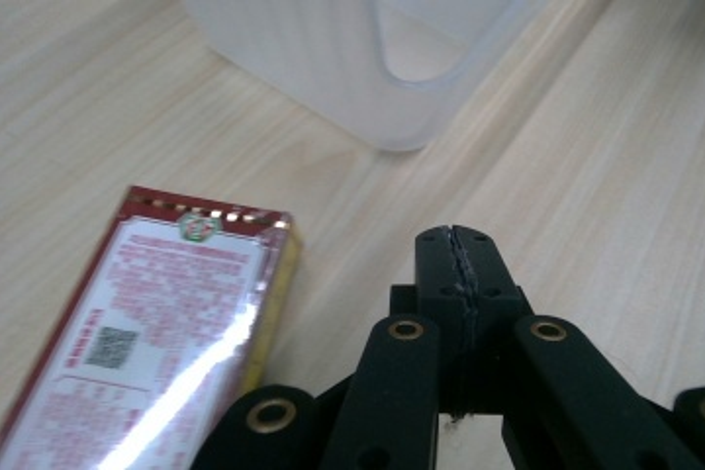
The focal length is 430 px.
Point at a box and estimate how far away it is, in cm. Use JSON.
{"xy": [151, 359], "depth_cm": 11.8}
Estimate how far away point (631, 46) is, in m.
0.23
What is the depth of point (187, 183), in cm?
17.7
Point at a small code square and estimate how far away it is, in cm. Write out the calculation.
Position in the image: (114, 341)
Edges: (106, 368), (114, 329)
Apparent size = √((114 − 106)² + (368 − 329)²) = 40 px
True size ≈ 1.0 cm
Depth = focal length × true size / apparent size = 430 × 1.0 / 40 = 10.8 cm
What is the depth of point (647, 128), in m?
0.21
